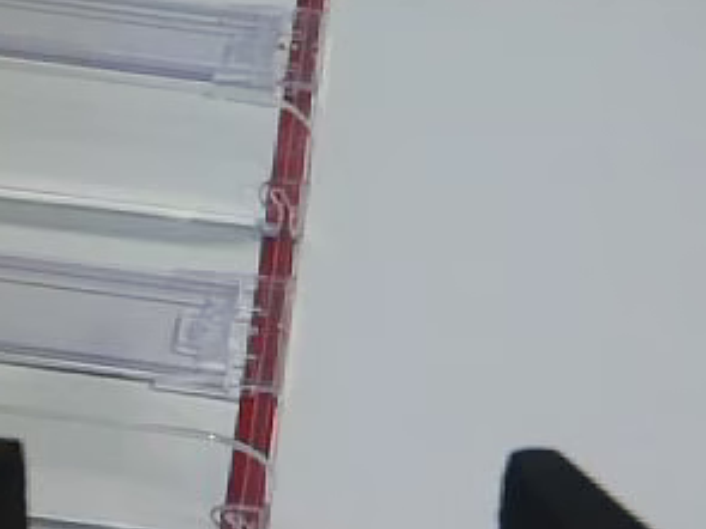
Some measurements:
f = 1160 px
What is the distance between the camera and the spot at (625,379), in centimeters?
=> 34.4 centimeters.
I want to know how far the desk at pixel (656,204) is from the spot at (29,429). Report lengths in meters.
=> 0.211 meters.
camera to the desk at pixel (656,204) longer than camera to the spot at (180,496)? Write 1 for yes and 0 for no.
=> 1
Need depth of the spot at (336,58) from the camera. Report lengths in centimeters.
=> 41.2 centimeters.
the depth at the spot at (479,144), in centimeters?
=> 39.4 centimeters.
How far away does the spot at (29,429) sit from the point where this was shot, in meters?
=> 0.310 meters.
